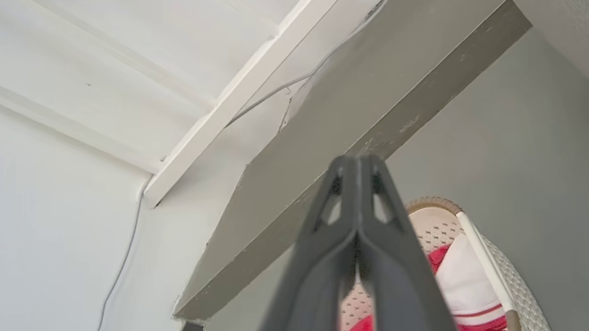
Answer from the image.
[request] Estimate how far from the lens the surface at (235, 140) is. No need to be exact.
[reply] The camera is 1092 millimetres from the surface at (235, 140).
[request] Estimate how far from the lens the surface at (498, 155) is. No need to be exact.
[reply] The camera is 596 millimetres from the surface at (498, 155).
[request] Estimate how far from the lens the surface at (349, 19) is. No need to be exact.
[reply] The camera is 1018 millimetres from the surface at (349, 19).
[request] Estimate how far from the lens the surface at (181, 174) is. No need to be exact.
[reply] The camera is 1029 millimetres from the surface at (181, 174).
[request] Estimate how far from the lens the surface at (63, 65) is. No need to be exact.
[reply] The camera is 897 millimetres from the surface at (63, 65).
[request] Estimate how far from the lens the surface at (120, 159) is. No need to be exact.
[reply] The camera is 926 millimetres from the surface at (120, 159).
